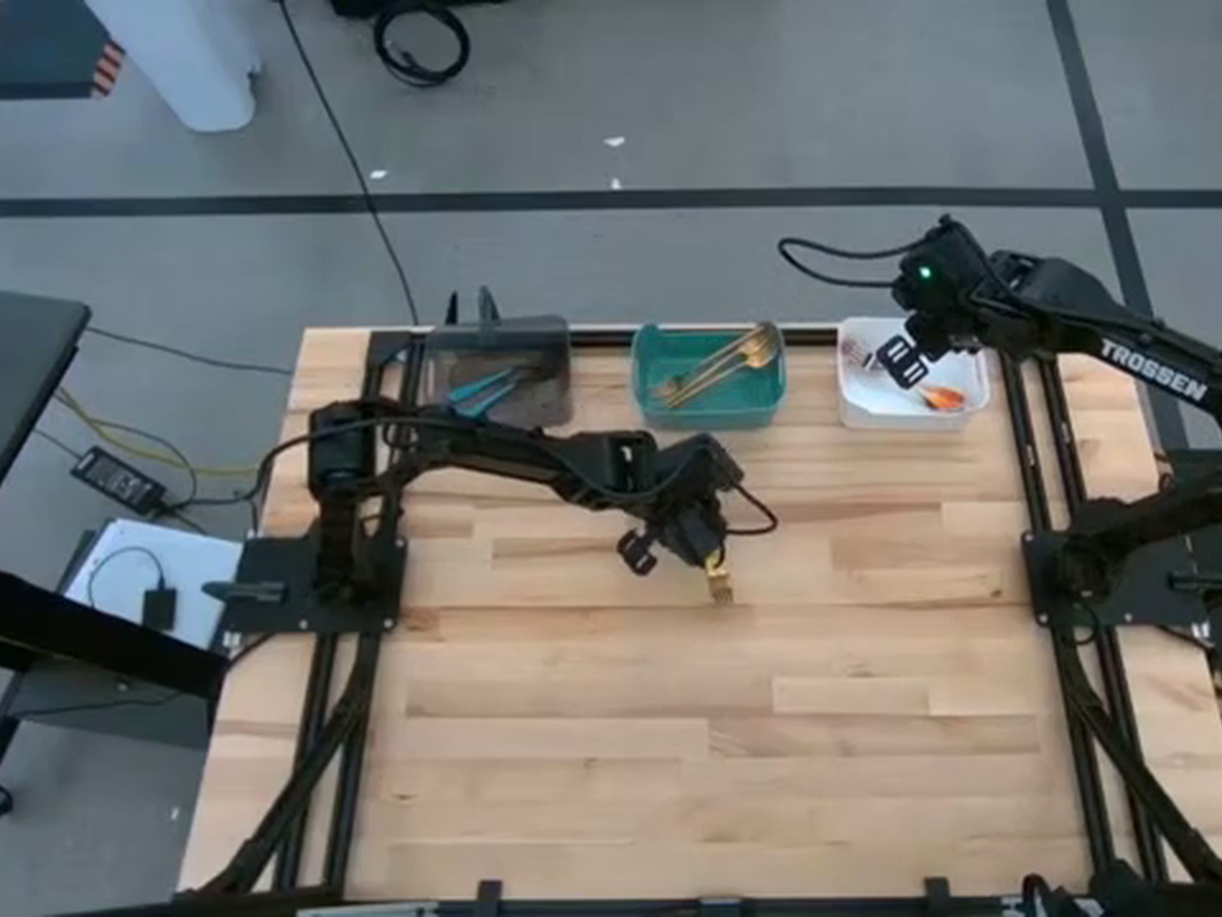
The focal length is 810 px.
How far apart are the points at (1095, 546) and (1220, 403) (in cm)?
27.9
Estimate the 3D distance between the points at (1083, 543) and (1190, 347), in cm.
30.0
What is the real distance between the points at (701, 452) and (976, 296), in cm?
31.3
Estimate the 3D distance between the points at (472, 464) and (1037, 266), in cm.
54.9
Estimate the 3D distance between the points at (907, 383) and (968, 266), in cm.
16.7
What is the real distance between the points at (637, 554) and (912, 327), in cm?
41.9
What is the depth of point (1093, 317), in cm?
70.4
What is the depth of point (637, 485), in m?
0.857
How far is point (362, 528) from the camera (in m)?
0.923
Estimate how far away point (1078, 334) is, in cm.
71.3
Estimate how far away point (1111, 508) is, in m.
0.906
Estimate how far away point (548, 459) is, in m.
0.791
